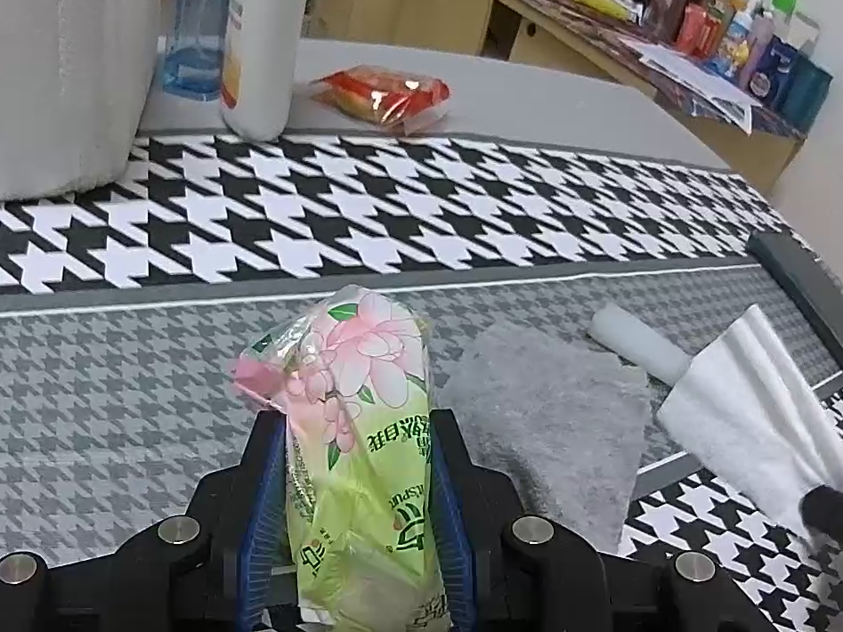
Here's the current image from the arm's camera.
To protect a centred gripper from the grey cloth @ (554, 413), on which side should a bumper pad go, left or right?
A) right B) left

A)

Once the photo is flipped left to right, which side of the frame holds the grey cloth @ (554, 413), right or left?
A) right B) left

B)

